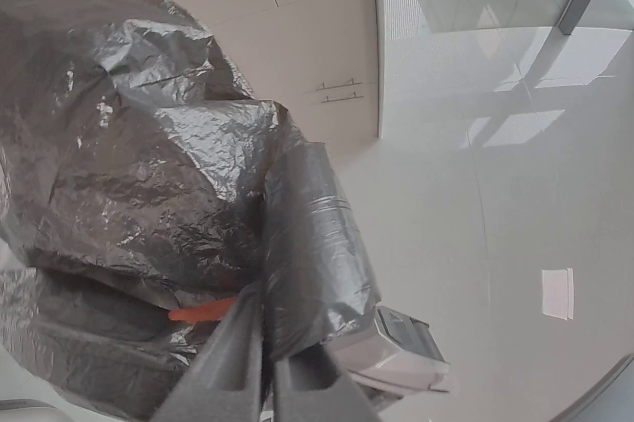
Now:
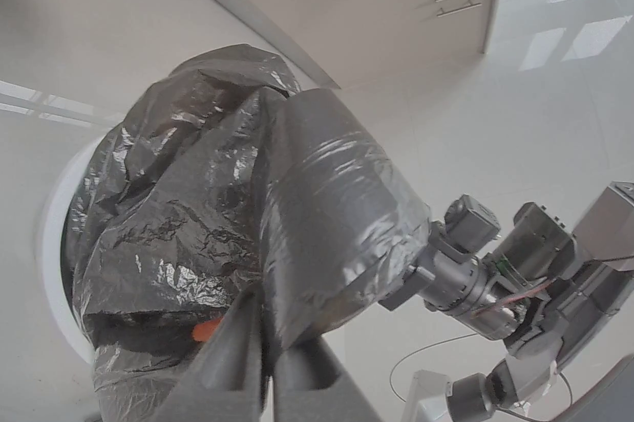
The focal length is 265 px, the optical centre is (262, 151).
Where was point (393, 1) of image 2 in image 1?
[281, 85]
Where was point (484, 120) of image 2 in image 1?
[364, 199]
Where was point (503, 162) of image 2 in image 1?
[375, 241]
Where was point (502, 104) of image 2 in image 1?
[384, 186]
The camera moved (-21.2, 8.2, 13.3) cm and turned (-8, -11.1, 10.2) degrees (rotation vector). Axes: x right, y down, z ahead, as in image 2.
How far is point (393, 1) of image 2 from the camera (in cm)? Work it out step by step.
In image 1: (281, 85)
Lens distortion: too large to triangulate
Depth ≈ 67.2 cm
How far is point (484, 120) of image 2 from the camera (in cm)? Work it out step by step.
In image 1: (364, 199)
Lens distortion: too large to triangulate
Depth ≈ 83.1 cm
